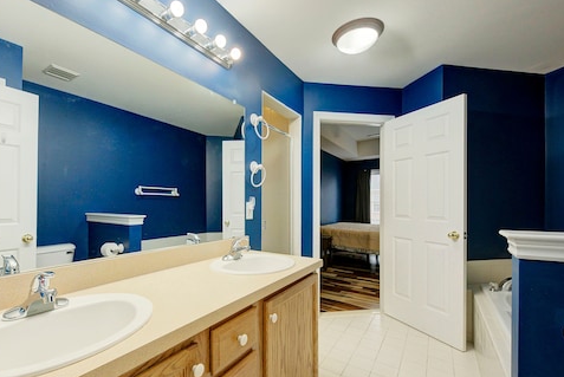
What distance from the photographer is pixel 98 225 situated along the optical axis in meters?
0.96

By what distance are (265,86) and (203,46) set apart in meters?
0.71

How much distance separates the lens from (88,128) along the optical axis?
0.96 meters

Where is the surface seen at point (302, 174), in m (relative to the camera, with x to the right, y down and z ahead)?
(0.16, -0.12, 2.62)

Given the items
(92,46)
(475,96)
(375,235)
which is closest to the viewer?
(92,46)

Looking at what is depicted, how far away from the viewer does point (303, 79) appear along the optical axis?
2.74 meters

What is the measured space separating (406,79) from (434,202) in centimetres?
124

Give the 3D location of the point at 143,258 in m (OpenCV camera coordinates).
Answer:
(-0.62, 0.31, 1.12)

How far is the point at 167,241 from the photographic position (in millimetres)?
1263

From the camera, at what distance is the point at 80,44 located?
0.97 meters

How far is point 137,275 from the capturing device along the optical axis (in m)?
1.08

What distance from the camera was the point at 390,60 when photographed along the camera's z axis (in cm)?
249

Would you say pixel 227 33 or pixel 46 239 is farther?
pixel 227 33

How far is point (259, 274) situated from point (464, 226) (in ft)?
5.78

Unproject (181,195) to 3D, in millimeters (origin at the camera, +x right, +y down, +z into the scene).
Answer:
(-534, 40, 1355)

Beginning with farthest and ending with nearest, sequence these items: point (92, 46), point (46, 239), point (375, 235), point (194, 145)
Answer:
1. point (375, 235)
2. point (194, 145)
3. point (92, 46)
4. point (46, 239)

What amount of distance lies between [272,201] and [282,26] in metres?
1.51

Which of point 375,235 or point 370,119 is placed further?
point 375,235

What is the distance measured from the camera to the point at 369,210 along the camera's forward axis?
22.4ft

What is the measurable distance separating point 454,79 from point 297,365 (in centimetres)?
267

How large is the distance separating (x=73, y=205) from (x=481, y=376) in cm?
251

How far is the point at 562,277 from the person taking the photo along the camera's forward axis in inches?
42.9

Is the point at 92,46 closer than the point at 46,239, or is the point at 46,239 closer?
the point at 46,239
